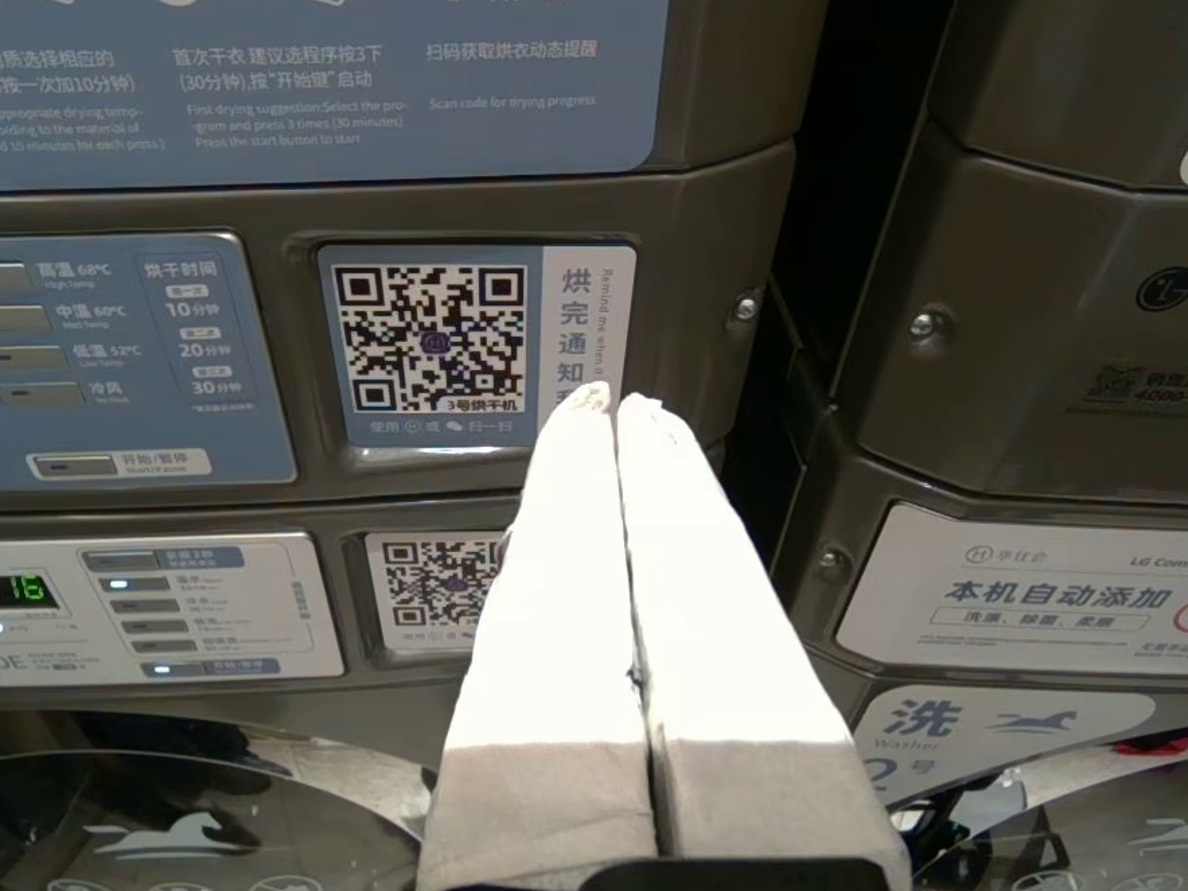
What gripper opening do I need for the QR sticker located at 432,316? approximately 2.4in
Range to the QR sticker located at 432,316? approximately 11.4in
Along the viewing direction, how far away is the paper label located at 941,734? approximately 19.2in
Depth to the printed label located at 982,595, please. approximately 15.7in
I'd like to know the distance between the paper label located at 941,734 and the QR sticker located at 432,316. approximately 15.0in
